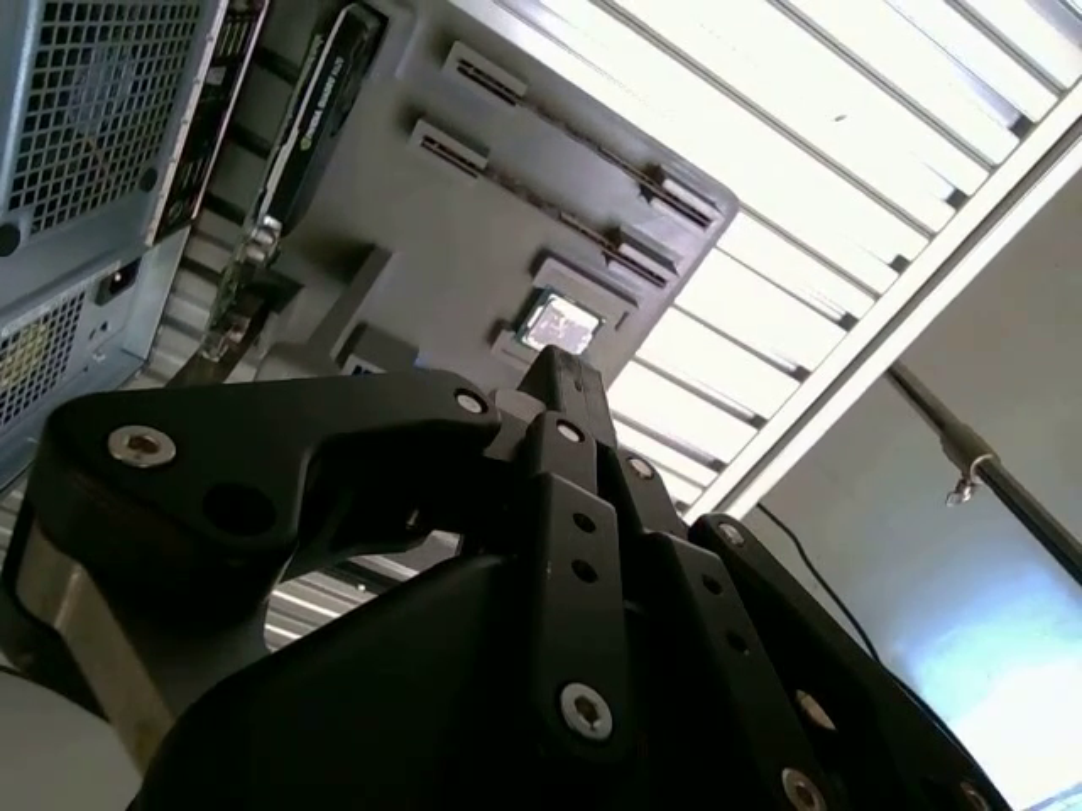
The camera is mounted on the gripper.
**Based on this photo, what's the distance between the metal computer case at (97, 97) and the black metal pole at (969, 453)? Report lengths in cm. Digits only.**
59.9

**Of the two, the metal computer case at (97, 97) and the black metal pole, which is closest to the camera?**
metal computer case

